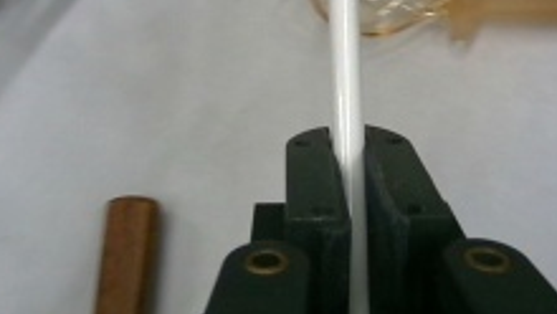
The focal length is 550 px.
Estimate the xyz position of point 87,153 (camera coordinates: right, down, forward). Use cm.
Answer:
(-6.3, -0.1, 18.3)

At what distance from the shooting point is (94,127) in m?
0.185

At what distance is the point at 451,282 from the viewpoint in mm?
67

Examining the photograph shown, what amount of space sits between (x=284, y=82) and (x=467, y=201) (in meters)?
0.072

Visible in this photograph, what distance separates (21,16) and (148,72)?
5.2 cm

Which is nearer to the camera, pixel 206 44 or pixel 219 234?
pixel 219 234

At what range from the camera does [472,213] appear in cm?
17.4

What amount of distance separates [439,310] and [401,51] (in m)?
0.135

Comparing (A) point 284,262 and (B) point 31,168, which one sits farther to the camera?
(B) point 31,168

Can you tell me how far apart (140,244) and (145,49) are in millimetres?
71

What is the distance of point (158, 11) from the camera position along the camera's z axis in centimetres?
19.9

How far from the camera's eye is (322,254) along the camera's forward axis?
0.076 meters

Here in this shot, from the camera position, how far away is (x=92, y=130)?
0.607 feet

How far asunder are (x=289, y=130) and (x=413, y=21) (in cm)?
6.0

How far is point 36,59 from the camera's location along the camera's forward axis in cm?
19.3

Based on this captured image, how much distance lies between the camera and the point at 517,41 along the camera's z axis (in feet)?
0.631

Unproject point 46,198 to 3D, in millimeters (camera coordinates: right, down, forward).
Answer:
(-74, 13, 178)

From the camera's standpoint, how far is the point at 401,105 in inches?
7.31

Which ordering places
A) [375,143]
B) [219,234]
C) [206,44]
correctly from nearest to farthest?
1. [375,143]
2. [219,234]
3. [206,44]

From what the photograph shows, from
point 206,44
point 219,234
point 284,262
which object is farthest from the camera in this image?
point 206,44

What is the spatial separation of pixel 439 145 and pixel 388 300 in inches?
4.38

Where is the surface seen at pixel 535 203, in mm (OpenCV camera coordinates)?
(83, 15, 175)

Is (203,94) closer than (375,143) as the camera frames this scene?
No
